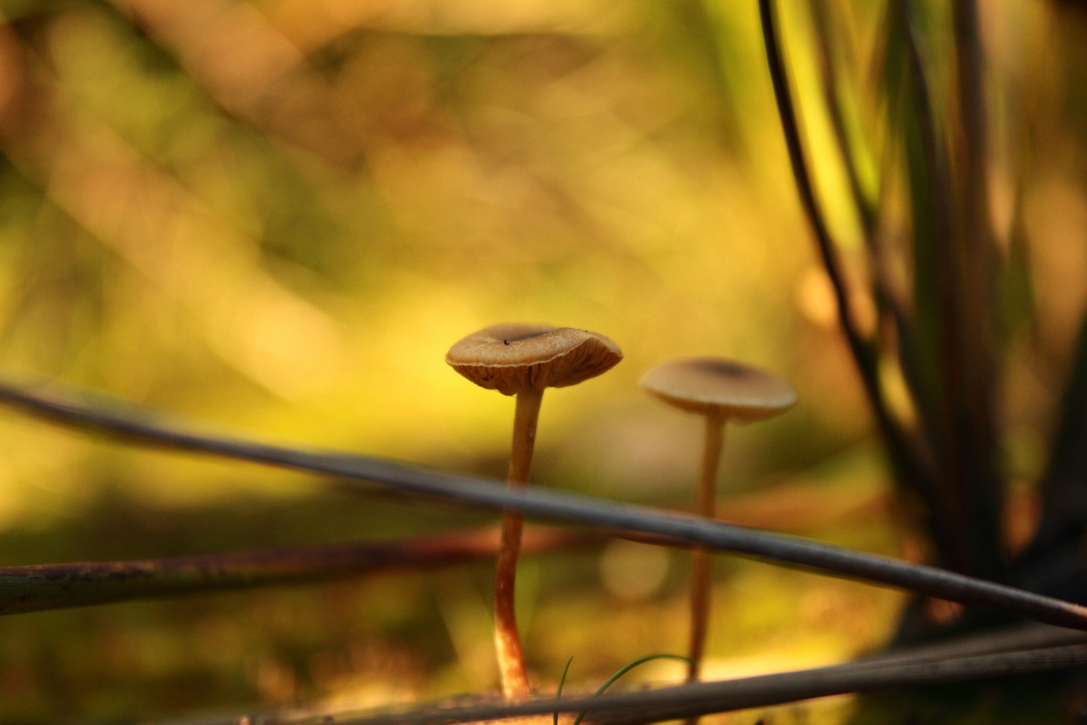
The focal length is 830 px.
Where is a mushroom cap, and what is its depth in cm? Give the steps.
Location: (531, 356)
Edges: (446, 360), (622, 354)
Apparent size = √((622 - 446)² + (360 - 354)²) = 176 px
Physical size ≈ 1.9 cm
Distance from the camera = focal length × physical size / apparent size = 830 × 1.9 / 176 = 9.0 cm
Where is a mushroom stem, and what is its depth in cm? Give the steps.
Location: (510, 553)
Edges: (506, 697), (525, 391)
Apparent size = √((525 - 506)² + (697 - 391)²) = 307 px
Physical size ≈ 3.6 cm
Distance from the camera = focal length × physical size / apparent size = 830 × 3.6 / 307 = 9.7 cm
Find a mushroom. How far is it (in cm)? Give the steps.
Location: (524, 379)
Edges: (508, 699), (534, 327)
Apparent size = √((534 - 508)² + (699 - 327)²) = 373 px
Physical size ≈ 4.2 cm
Distance from the camera = focal length × physical size / apparent size = 830 × 4.2 / 373 = 9.3 cm
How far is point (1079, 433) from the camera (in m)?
0.121
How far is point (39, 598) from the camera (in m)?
0.080
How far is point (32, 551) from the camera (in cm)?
13.8
